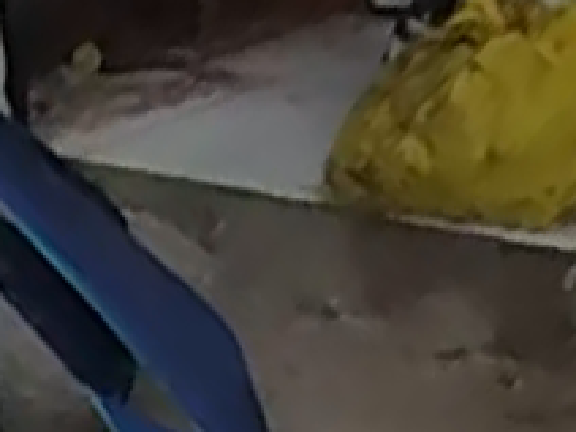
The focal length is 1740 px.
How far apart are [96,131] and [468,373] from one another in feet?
1.85

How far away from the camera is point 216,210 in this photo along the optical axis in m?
1.74

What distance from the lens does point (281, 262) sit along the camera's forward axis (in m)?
1.72

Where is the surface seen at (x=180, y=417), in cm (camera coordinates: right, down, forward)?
(-6.4, 12.1, 104.7)

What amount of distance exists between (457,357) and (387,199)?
16.1 centimetres

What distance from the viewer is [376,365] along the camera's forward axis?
157.4cm

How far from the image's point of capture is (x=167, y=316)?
1064mm

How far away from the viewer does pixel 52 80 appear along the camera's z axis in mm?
2108

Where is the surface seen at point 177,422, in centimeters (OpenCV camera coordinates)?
(-6.6, 12.5, 104.6)

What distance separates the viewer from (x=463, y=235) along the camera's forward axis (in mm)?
1620

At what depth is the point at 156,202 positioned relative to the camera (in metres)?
1.76

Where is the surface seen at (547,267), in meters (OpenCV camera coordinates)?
(0.225, 0.046, 1.558)

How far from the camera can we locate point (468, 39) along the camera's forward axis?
1633 millimetres

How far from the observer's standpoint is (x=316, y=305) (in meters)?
1.72
